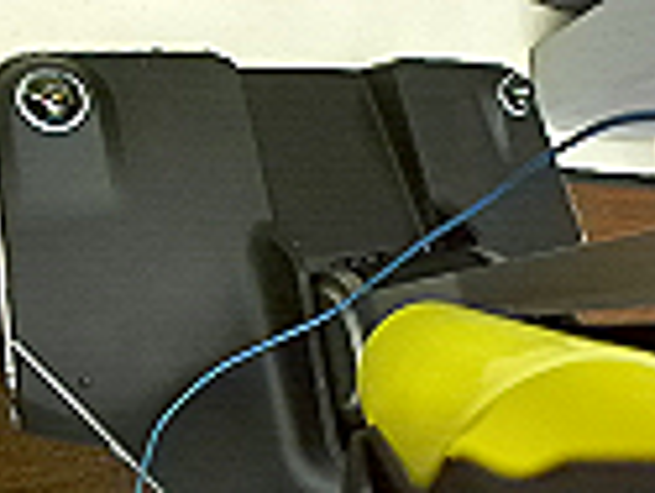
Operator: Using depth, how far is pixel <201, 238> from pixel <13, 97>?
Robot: 188 mm
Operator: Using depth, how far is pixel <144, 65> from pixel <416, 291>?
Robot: 324 mm
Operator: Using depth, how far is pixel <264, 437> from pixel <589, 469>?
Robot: 344 mm
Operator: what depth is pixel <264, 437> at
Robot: 385 mm
